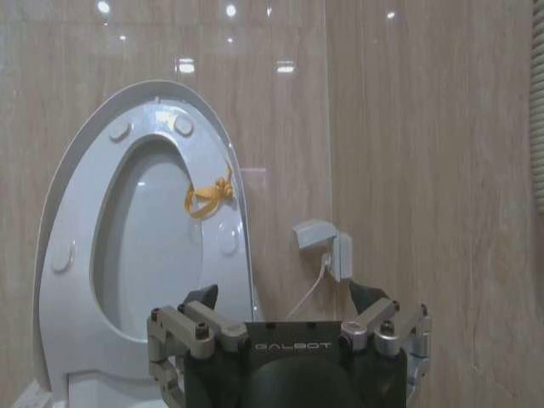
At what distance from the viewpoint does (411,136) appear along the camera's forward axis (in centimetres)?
48.3

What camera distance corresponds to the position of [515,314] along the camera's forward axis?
0.31 m

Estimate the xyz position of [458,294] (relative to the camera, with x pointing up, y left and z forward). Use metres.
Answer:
(-0.095, -0.266, 0.390)

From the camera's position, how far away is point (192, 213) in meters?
0.53

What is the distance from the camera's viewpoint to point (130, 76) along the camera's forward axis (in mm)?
833

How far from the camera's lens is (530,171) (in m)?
0.29

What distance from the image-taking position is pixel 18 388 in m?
0.75

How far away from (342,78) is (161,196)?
540 millimetres

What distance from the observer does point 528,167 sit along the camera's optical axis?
29.0 cm

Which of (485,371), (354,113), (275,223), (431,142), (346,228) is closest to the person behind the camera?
(485,371)

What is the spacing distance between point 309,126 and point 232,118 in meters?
0.25

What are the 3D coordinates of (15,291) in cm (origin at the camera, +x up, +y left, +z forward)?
(-18.0, 72.5, 76.7)

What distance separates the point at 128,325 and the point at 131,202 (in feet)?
0.62

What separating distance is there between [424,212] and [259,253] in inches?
20.80

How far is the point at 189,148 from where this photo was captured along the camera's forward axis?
576 millimetres

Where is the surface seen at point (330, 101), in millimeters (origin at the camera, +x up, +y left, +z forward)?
(259, -185, 898)

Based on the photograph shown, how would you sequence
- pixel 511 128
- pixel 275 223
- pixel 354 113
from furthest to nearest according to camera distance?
1. pixel 275 223
2. pixel 354 113
3. pixel 511 128

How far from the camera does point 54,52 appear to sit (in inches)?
31.61

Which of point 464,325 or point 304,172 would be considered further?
point 304,172

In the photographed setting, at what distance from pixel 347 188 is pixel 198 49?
1.837 feet

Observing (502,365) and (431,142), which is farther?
(431,142)

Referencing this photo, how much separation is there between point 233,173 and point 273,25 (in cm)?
52.2

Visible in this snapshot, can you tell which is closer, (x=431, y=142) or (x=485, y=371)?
(x=485, y=371)
